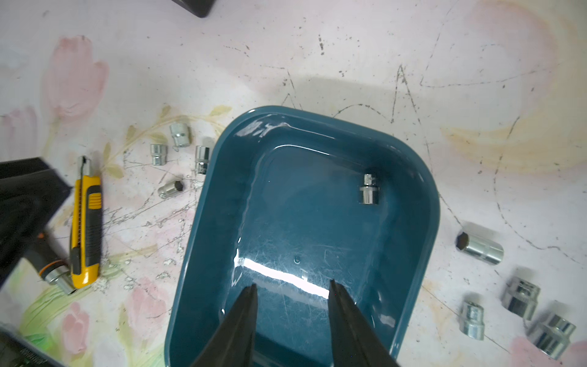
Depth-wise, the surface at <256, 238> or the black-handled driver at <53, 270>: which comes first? That's the surface at <256, 238>.
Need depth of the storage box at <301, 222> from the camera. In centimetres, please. It's 21.1 cm away.
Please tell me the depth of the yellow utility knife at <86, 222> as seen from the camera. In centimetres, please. Estimated at 25.9 cm.
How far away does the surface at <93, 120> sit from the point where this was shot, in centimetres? Its depth is about 27.8 cm.
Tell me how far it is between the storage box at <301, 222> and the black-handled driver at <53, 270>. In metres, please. Estimated: 0.339 m.
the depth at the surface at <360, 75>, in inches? 7.9 in or so.
